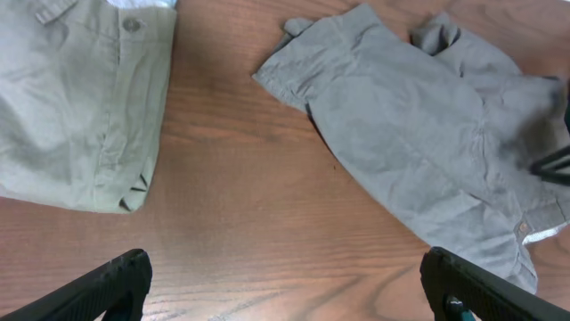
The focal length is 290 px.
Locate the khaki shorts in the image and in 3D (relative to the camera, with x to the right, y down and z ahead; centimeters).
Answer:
(72, 106), at (-20.5, -5.2, 27.3)

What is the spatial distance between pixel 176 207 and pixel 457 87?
18.14 inches

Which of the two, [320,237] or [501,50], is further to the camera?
[501,50]

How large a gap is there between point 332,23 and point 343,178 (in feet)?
0.75

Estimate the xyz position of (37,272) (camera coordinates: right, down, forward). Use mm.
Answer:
(-235, 105, 269)

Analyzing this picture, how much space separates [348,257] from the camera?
0.38 m

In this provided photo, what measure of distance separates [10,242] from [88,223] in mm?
63

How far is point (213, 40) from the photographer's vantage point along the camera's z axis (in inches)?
14.63

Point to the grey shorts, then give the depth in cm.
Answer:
(427,134), 44.5 cm

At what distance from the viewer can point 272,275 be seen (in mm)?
341

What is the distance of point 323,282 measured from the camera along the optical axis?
14.17 inches

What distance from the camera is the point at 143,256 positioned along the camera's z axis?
9.3cm

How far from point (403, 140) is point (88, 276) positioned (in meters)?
0.42

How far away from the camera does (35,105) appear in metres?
0.27

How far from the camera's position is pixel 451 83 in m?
0.47

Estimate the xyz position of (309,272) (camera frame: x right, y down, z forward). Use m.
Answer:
(0.028, 0.137, 0.356)

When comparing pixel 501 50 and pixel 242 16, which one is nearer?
pixel 242 16

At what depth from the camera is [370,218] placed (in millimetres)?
398

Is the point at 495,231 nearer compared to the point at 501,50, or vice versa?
the point at 495,231
